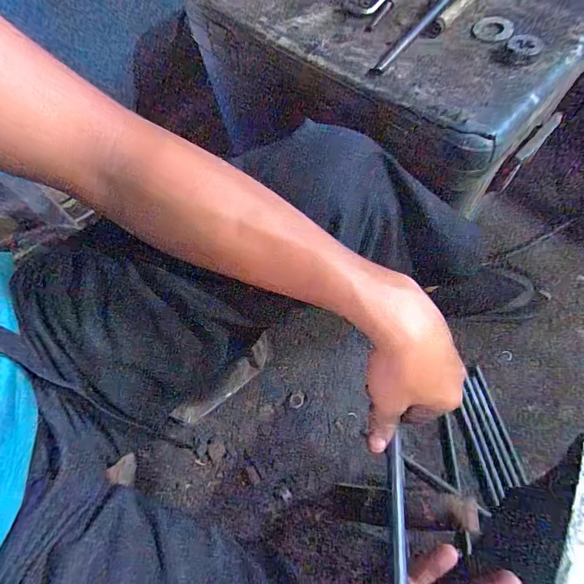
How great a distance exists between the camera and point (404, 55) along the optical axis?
1.377 ft

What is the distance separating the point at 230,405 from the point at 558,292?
2.038 ft

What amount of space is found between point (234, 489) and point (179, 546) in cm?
10.3

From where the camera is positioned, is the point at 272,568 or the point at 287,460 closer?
the point at 272,568

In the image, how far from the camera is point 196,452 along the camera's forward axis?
0.614 metres

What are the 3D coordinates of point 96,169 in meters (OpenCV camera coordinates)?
(-0.118, -0.074, 0.226)

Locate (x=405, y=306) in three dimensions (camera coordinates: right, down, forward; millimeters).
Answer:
(74, 9, 243)

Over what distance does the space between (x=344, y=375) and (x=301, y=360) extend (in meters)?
0.079

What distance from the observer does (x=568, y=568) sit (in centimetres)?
26.6

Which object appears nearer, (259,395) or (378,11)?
(378,11)

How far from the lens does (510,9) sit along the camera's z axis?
43.4 cm

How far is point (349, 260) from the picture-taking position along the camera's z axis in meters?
0.247

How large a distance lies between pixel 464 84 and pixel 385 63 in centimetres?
8.8

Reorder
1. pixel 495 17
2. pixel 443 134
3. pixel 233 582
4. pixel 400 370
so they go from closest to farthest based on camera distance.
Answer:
1. pixel 400 370
2. pixel 443 134
3. pixel 495 17
4. pixel 233 582

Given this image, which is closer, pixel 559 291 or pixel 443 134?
pixel 443 134

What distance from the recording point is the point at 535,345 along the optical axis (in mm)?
657

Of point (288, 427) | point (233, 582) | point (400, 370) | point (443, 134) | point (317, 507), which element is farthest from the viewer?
point (288, 427)

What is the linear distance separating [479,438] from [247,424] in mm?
374

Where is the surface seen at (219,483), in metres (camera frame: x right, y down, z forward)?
(-0.116, 0.305, 0.593)

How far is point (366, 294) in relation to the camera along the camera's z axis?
0.242 m

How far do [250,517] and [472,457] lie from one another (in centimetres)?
35.3

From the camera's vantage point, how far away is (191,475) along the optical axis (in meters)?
0.596

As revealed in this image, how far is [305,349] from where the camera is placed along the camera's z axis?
26.13 inches
